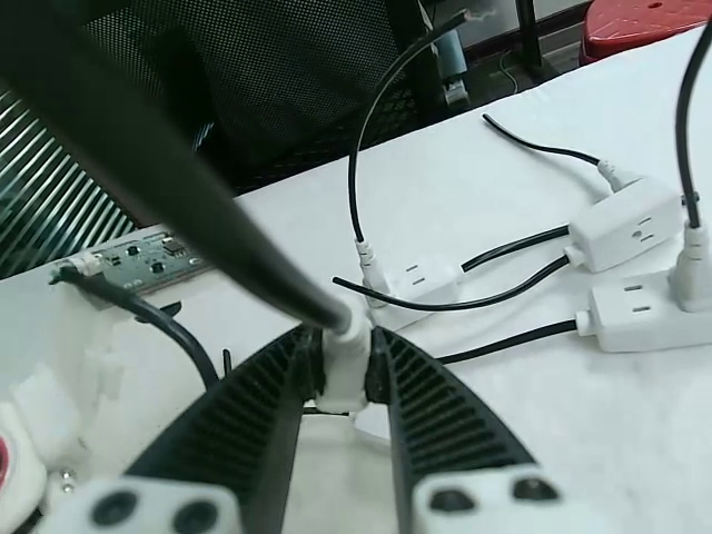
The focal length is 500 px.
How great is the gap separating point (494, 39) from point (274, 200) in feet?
6.243

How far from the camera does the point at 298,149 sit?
2.459 feet

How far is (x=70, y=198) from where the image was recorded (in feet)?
3.468

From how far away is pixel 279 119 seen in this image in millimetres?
710

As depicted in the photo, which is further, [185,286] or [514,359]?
[185,286]

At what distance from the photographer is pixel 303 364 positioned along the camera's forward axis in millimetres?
118

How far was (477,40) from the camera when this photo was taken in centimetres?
204.0

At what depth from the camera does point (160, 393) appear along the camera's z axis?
0.319m

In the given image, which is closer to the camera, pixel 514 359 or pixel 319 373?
pixel 319 373

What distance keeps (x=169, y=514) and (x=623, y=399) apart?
7.95 inches

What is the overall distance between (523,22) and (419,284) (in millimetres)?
1969

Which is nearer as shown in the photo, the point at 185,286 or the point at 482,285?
the point at 482,285

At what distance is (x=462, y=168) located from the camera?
1.241 feet

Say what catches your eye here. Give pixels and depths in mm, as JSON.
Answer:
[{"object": "white two-prong plug", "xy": [342, 377], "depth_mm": 126}]

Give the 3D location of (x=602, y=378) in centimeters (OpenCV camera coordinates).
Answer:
(10.7, 5.0, 22.6)

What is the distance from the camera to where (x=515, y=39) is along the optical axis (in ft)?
6.672

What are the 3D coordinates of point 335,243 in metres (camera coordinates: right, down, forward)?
(-0.021, -0.018, 0.368)

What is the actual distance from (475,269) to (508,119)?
0.538ft
